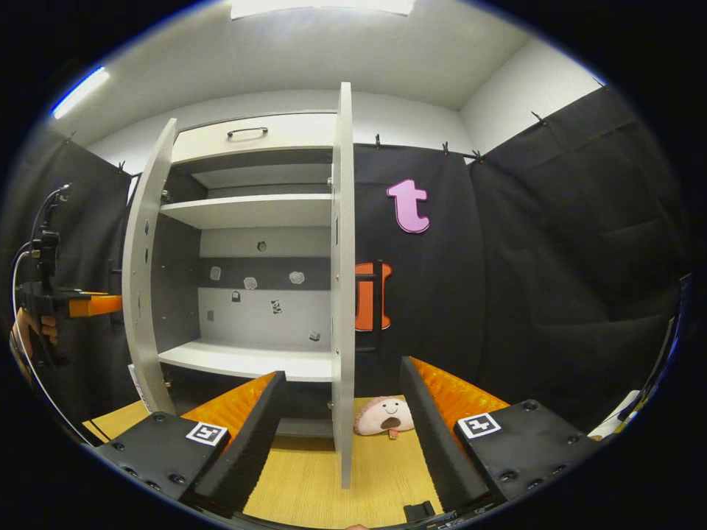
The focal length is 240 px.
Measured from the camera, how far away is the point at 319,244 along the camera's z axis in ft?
1.74

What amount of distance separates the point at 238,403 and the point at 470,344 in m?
0.73

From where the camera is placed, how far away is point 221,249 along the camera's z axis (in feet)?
1.65

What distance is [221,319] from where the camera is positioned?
0.49 meters

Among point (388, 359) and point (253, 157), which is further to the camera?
point (388, 359)

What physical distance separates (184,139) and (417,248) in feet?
2.29

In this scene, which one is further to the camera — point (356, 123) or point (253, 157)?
point (356, 123)

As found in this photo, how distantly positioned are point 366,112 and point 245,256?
40.30 inches

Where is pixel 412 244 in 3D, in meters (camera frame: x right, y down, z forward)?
(0.180, -0.070, 0.694)

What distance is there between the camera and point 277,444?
0.31m

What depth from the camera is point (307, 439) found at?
12.94 inches

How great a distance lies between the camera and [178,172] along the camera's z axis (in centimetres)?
35.6

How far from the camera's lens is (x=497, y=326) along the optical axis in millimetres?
607

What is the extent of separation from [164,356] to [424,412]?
43.7 cm

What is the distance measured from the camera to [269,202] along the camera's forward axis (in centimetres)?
35.6

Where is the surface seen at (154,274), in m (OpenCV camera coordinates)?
(-0.363, 0.018, 0.316)

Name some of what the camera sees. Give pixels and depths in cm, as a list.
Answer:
- small pink smiling plush (384, 414): 40.5 cm
- shoe cabinet (250, 221): 45.4 cm

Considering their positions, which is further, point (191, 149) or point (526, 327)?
point (526, 327)
